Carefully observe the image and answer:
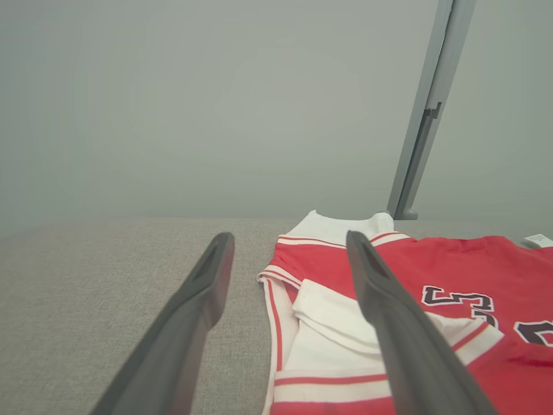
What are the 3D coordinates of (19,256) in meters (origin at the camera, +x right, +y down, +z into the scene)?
(-0.286, 0.054, 0.316)

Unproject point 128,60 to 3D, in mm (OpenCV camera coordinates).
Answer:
(-273, -272, 539)

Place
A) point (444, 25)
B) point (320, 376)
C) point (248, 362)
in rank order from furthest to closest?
point (444, 25) > point (248, 362) > point (320, 376)

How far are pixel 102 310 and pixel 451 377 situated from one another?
0.267 meters

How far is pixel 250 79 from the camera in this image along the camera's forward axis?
56.8 cm

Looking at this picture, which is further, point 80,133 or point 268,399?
point 80,133

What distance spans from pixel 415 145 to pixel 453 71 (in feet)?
0.556

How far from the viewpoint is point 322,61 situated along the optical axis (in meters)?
0.560

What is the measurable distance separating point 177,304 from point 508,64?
80.2 cm

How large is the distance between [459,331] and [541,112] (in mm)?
729

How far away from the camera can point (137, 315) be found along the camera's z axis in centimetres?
23.4

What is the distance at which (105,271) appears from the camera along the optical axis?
0.289 metres

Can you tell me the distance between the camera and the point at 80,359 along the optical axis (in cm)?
19.8

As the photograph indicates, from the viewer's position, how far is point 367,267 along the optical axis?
0.284ft

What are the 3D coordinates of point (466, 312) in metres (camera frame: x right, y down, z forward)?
(0.163, 0.090, 0.224)

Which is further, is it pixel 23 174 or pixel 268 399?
pixel 23 174

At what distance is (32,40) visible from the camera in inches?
20.10

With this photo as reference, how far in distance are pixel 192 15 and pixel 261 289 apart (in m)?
0.509

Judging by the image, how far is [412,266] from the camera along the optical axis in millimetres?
286

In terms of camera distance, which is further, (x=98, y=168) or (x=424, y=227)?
(x=98, y=168)

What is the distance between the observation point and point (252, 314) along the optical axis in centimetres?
23.5

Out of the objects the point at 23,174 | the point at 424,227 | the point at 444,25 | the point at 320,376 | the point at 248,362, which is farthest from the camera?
the point at 23,174
